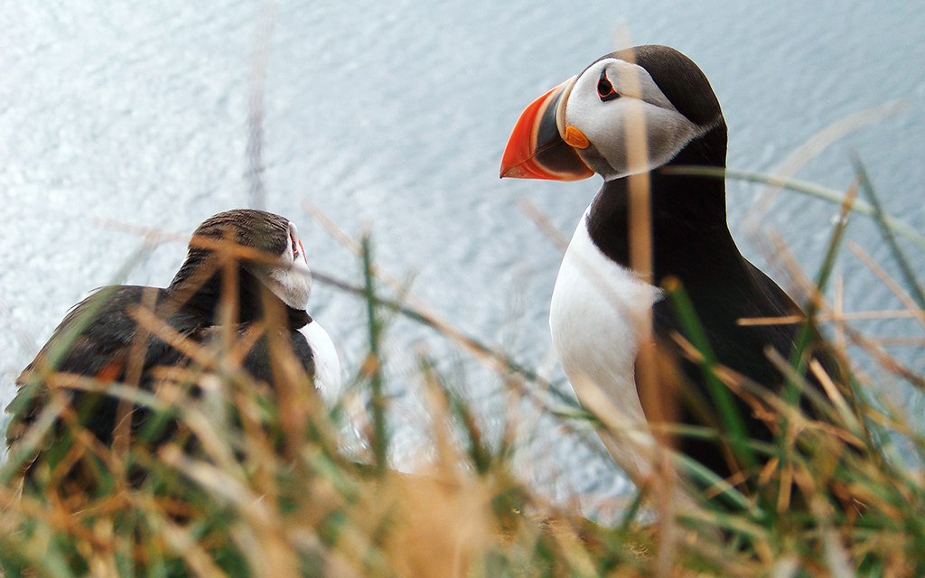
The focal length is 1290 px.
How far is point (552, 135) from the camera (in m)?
0.521
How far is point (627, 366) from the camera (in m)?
0.481
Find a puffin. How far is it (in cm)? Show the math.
Location: (678, 253)
Edges: (601, 60), (719, 474)
Apparent span = sqrt((719 - 601)^2 + (474 - 60)^2) = 430 px
Actual span ≈ 16.2 cm
Depth = focal length * actual span / apparent span = 1290 * 16.2 / 430 = 48.6 cm
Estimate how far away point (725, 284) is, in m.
0.484
